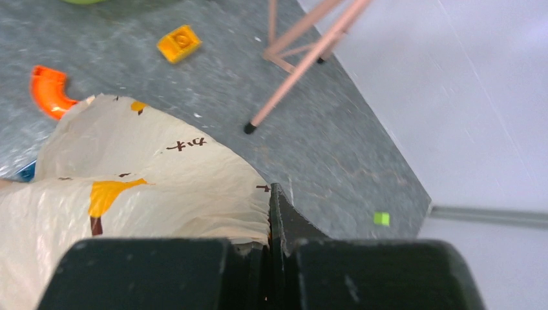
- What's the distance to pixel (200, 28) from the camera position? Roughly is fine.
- About 49 centimeters.
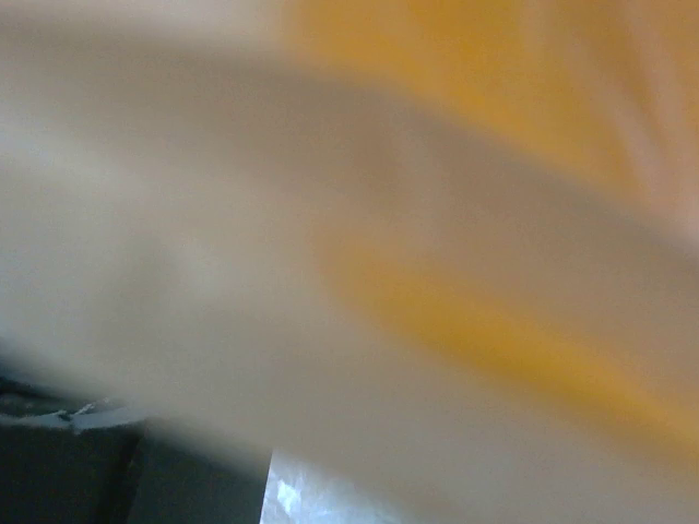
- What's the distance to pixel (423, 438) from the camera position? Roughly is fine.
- About 17 centimeters.
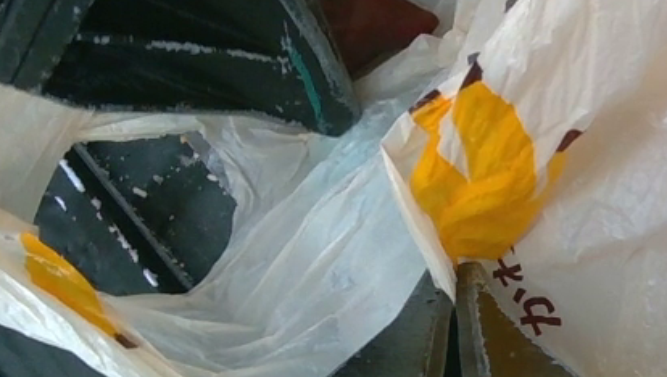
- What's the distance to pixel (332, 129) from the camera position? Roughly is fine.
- About 20 centimeters.
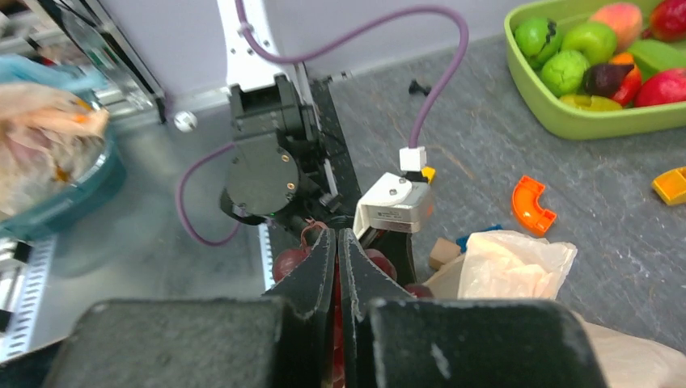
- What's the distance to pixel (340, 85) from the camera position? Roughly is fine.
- About 67 centimeters.
